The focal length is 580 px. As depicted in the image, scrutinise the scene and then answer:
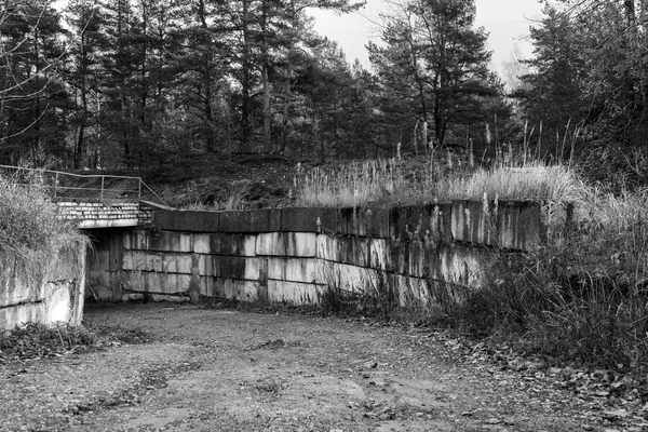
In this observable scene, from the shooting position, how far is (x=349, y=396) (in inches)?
179

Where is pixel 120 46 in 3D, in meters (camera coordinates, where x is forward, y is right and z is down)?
(24.62, -8.69, -7.22)

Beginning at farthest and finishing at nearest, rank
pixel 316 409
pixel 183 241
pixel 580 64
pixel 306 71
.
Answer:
1. pixel 306 71
2. pixel 580 64
3. pixel 183 241
4. pixel 316 409

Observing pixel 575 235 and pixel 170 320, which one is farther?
pixel 170 320

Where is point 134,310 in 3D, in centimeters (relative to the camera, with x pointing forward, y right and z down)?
(1336, -439, 219)

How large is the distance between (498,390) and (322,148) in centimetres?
2489

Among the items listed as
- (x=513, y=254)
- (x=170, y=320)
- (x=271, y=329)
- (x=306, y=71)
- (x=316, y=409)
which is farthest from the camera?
(x=306, y=71)

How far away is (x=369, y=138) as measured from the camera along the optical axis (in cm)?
2716

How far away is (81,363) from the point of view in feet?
18.7

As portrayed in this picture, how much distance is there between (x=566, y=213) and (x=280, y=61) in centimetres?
1849

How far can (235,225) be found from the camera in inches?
520

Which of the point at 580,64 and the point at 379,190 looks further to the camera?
the point at 580,64

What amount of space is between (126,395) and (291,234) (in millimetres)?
7314

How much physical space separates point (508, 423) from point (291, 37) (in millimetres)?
19575

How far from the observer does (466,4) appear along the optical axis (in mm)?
21031

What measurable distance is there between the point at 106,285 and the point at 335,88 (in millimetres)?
13367

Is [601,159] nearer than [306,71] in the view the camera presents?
Yes

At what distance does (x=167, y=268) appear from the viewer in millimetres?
14789

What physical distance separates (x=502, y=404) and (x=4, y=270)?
18.2 ft

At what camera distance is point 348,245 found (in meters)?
10.1

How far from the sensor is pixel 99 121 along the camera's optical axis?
75.3 ft

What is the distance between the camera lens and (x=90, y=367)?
18.0 feet

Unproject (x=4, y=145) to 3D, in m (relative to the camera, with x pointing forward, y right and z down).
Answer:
(20.72, -11.47, -2.54)
